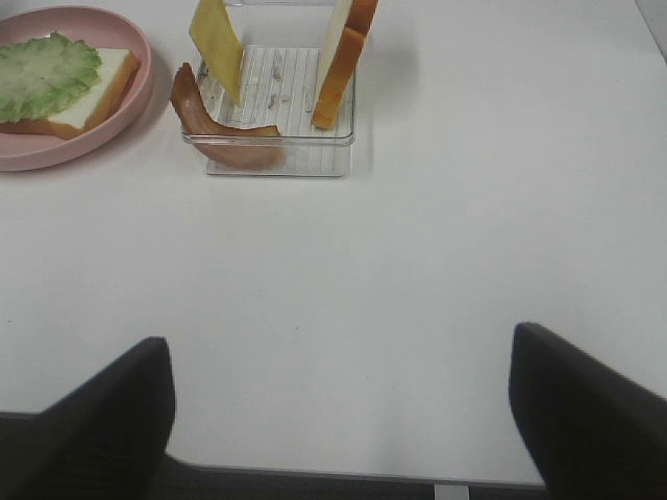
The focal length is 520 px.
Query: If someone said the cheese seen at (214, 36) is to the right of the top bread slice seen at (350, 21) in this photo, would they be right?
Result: no
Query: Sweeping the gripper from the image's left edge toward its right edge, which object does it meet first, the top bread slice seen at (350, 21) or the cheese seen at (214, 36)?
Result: the cheese
